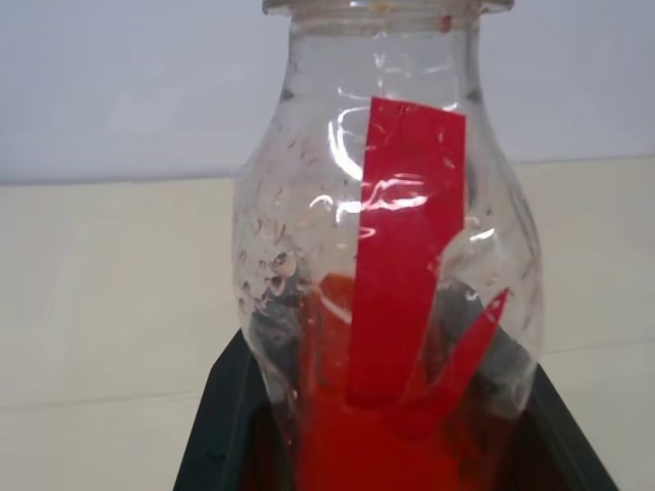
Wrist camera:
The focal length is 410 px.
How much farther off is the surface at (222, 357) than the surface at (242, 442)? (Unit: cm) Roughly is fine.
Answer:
2 cm
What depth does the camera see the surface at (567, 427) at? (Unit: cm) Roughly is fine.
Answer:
7 cm
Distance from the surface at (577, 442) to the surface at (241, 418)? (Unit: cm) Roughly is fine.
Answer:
5 cm
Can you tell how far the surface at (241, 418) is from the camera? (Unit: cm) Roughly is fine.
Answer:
6 cm
